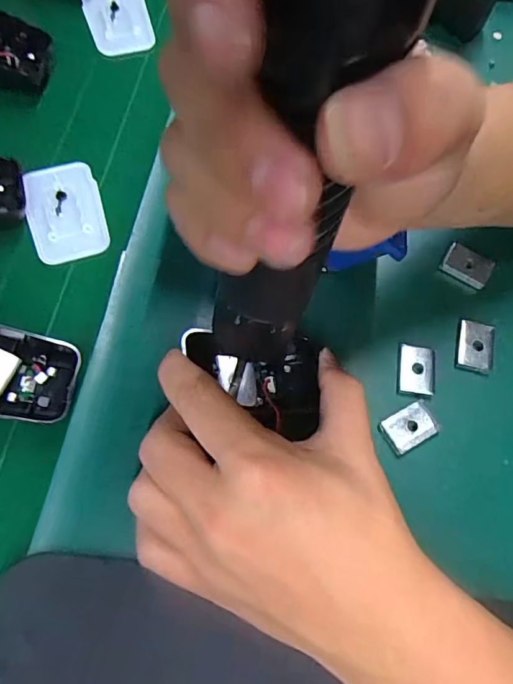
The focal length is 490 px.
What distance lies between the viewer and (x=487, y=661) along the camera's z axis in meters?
0.168

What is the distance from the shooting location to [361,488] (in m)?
0.190

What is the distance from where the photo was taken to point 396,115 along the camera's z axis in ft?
0.308

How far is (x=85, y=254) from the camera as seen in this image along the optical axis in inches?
11.50

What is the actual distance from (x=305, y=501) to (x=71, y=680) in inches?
5.29

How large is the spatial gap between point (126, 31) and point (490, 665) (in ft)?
1.401

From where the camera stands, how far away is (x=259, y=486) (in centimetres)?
17.5

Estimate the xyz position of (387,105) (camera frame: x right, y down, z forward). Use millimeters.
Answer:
(25, -45, 94)

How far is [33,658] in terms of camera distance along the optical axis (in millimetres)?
208

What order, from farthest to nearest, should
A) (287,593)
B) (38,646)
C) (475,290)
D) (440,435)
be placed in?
(475,290), (440,435), (38,646), (287,593)

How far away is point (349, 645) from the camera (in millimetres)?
175

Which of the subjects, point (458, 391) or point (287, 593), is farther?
point (458, 391)

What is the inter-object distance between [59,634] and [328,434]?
0.146m

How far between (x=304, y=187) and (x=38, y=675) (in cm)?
22.6

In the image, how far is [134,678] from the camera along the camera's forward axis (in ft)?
0.699

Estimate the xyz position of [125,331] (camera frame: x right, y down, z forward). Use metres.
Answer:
(-0.074, -0.006, 0.276)

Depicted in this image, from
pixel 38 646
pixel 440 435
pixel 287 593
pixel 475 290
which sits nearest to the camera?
pixel 287 593

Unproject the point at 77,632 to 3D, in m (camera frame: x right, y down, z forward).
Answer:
(-0.079, 0.128, 0.215)

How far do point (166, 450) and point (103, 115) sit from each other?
248mm

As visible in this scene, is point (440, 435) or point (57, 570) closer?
point (57, 570)

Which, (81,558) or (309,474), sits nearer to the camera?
(309,474)

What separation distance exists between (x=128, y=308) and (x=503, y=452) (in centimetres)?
22.0

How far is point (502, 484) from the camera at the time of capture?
0.841ft
